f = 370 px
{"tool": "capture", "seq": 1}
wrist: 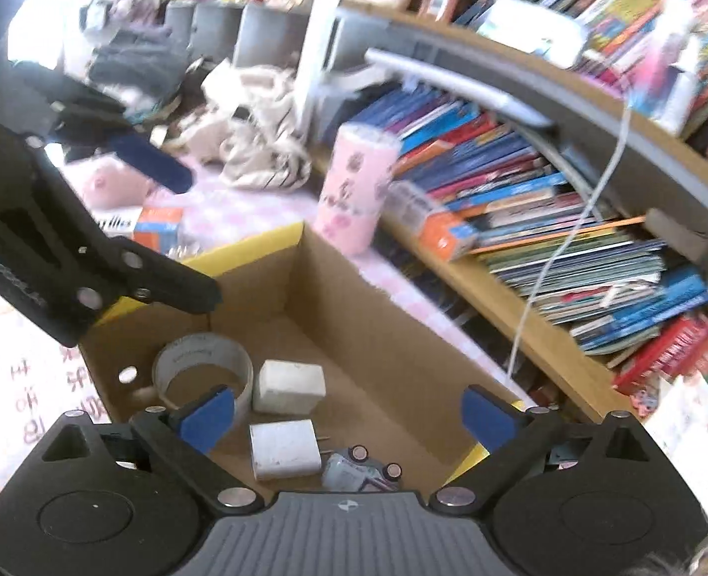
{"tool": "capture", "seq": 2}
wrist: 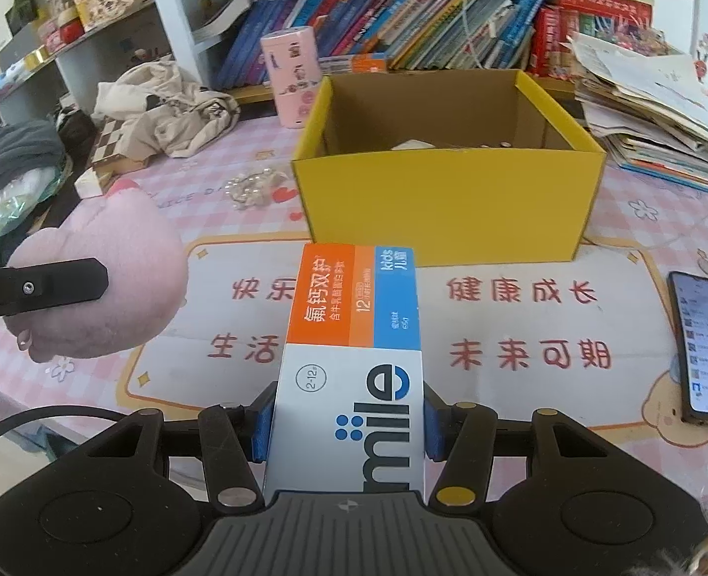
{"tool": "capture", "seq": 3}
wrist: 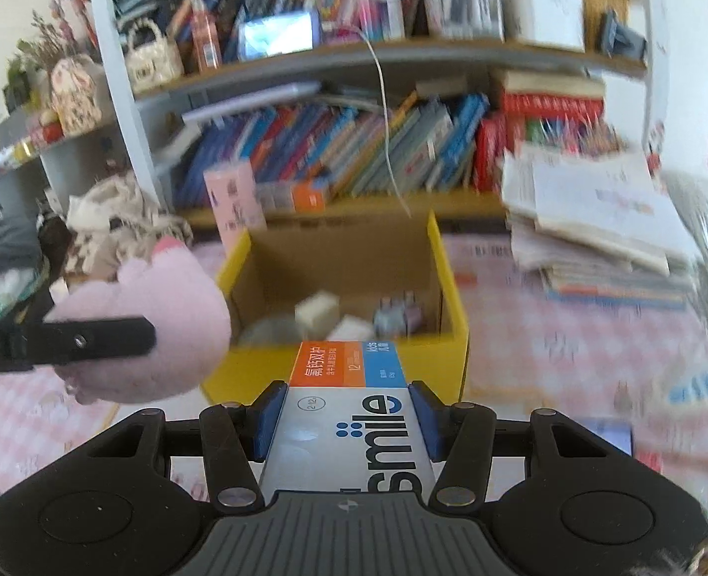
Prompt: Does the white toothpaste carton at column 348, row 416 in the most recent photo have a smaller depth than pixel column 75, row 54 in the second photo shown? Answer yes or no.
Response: yes

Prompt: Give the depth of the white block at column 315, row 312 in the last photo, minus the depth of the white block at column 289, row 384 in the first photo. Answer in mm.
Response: 142 mm

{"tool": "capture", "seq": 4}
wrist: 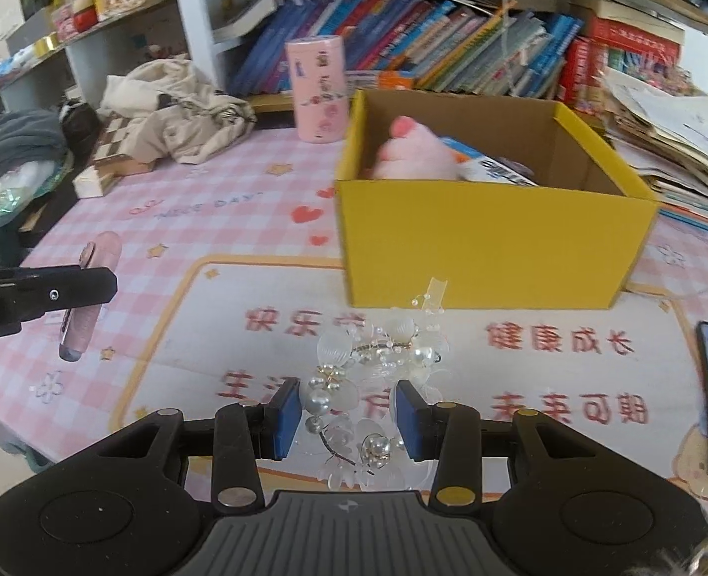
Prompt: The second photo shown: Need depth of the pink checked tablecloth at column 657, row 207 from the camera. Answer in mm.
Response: about 351 mm

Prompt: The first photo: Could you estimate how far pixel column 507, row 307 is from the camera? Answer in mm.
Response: about 456 mm

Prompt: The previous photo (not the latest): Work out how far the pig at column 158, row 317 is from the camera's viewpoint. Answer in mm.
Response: about 164 mm

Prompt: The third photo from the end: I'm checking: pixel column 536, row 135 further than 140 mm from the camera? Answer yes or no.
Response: yes

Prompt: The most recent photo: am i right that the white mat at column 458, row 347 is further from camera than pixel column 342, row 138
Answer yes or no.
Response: no

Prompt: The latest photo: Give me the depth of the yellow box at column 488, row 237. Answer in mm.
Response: about 243 mm

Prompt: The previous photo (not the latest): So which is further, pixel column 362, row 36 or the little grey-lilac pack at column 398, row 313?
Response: pixel column 362, row 36

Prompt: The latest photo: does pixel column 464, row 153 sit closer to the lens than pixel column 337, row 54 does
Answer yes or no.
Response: yes

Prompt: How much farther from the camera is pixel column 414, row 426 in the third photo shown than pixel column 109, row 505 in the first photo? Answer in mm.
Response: 68 mm

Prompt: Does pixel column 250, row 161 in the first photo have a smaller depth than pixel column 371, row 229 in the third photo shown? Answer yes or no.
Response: no

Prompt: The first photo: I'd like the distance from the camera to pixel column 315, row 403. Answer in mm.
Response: about 298 mm

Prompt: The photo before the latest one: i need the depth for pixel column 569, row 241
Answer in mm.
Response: about 452 mm

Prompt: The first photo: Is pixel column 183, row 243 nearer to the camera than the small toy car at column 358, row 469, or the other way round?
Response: the small toy car at column 358, row 469

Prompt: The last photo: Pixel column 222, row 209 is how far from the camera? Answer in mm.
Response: about 433 mm

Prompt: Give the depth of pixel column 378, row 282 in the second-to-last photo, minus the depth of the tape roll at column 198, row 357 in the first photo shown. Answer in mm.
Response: 190 mm

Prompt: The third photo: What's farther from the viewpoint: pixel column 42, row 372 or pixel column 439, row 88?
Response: pixel column 439, row 88

